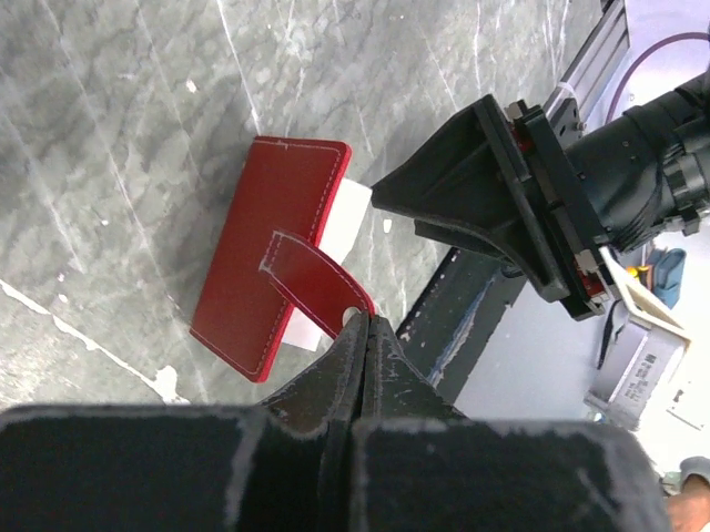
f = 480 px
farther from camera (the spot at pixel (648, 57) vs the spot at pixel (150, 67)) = the spot at pixel (648, 57)
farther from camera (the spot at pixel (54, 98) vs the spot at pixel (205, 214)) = the spot at pixel (205, 214)
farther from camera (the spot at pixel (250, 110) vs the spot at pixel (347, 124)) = the spot at pixel (347, 124)
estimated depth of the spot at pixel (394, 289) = 364 mm
